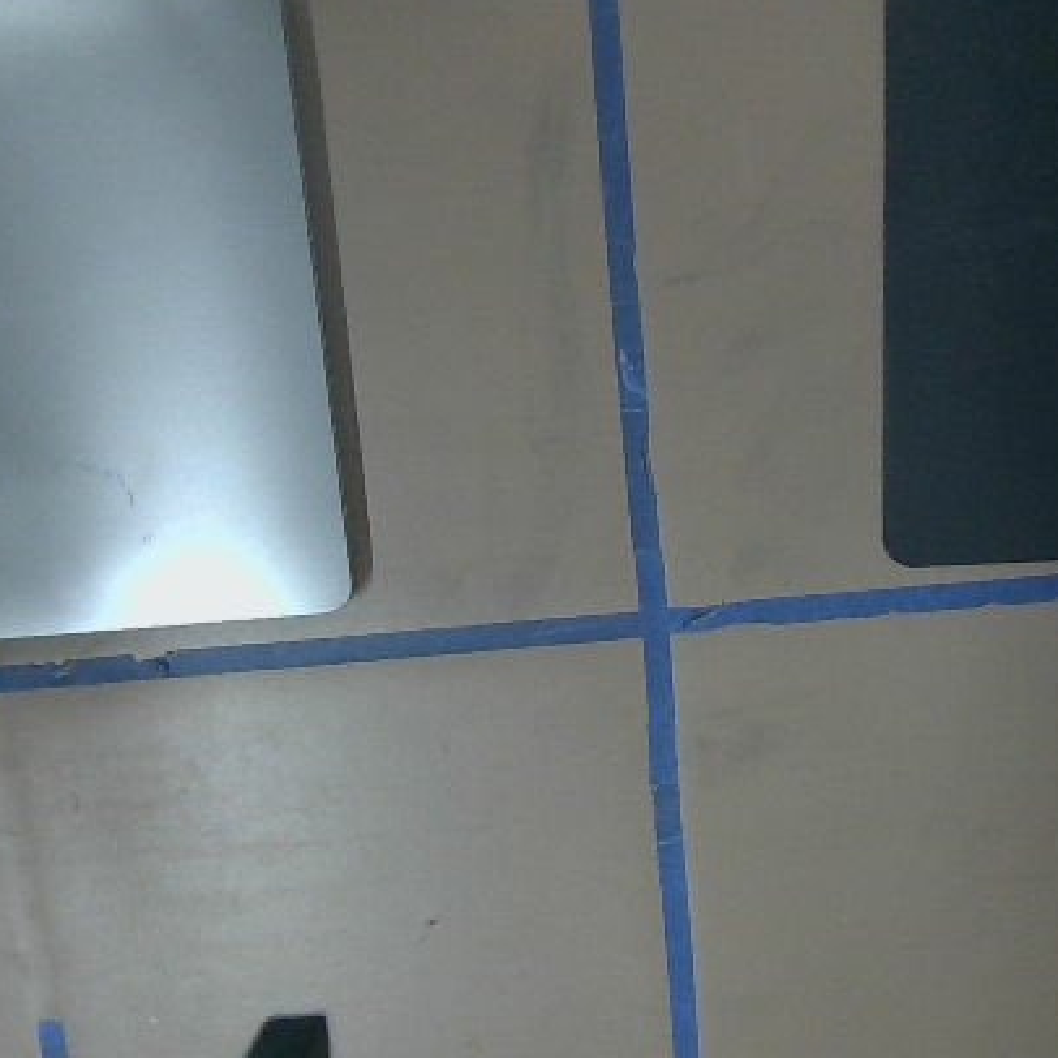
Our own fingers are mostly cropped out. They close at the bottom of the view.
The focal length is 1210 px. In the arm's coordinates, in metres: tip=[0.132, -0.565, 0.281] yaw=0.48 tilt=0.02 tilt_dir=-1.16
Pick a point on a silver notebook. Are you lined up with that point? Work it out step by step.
Silver notebook: at (27, 444)
Spot straight below the gripper: (637, 655)
Offset right in the picture ~ -0.213 m
Offset up in the picture ~ 0.080 m
Picture right, in the arm's axes = (cos(yaw), sin(yaw)) = (cos(0.48), sin(0.48)) = (0.887, 0.462)
Picture up, in the arm's axes = (-sin(yaw), cos(yaw)) = (-0.462, 0.887)
Move = offset right * picture right + offset up * picture up = -0.213 * (0.887, 0.462) + 0.080 * (-0.462, 0.887) = (-0.226, -0.027) m
Target = tip + move = (0.132, -0.565) + (-0.226, -0.027) = (-0.094, -0.592) m
Length of the move = sqrt((-0.226)**2 + (-0.027)**2) = 0.228 m
Lined up (within 0.02 m)? 0.228 >= 0.02, so no
